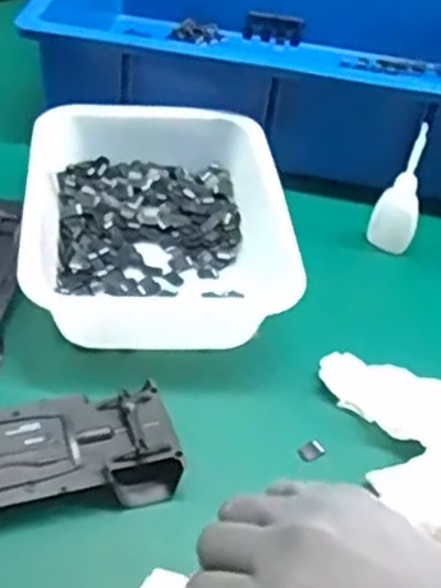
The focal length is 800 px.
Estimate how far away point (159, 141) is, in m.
0.589
